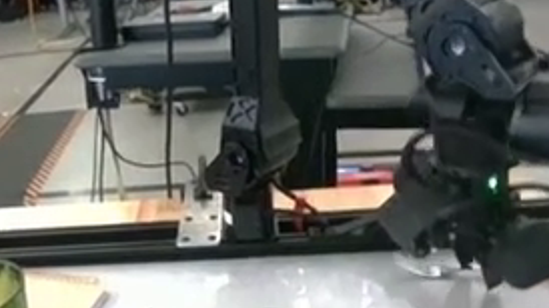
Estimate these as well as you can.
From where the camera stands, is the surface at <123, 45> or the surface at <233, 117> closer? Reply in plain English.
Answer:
Comparing the surface at <123, 45> with the surface at <233, 117>, the nearer to the camera is the surface at <233, 117>.
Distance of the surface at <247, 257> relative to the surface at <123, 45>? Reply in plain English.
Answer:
From the surface at <123, 45> to the surface at <247, 257> it is 63.1 cm.
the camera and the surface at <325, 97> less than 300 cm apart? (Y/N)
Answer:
Y.
